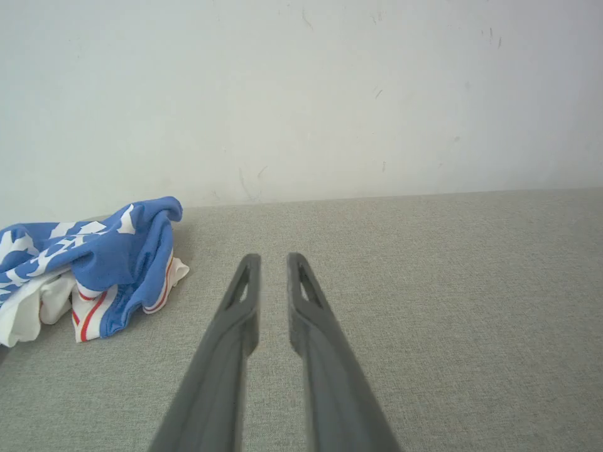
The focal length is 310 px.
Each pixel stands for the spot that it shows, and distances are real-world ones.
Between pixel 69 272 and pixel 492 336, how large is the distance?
36.3 cm

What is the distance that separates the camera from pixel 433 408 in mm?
213

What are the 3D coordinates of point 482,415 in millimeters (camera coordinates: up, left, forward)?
(-125, -119, 210)

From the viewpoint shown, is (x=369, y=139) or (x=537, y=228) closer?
(x=537, y=228)

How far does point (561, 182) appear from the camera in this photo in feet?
2.153

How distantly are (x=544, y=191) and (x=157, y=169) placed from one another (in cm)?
65.1

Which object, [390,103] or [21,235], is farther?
[390,103]

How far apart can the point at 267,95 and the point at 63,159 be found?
0.392 m

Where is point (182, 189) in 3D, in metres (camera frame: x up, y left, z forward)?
(0.071, 0.233, 0.596)

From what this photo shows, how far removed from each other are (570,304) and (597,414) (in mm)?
100

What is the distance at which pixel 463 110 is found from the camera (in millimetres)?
547

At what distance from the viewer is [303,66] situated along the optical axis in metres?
0.484

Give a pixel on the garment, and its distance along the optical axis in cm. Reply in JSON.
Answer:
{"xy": [54, 276], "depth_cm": 25.4}

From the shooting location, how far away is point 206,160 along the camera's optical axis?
0.565 meters

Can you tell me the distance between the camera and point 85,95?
47.9 cm

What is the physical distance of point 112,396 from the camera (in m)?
0.221

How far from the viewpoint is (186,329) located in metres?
0.265

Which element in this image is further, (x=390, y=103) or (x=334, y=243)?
(x=390, y=103)
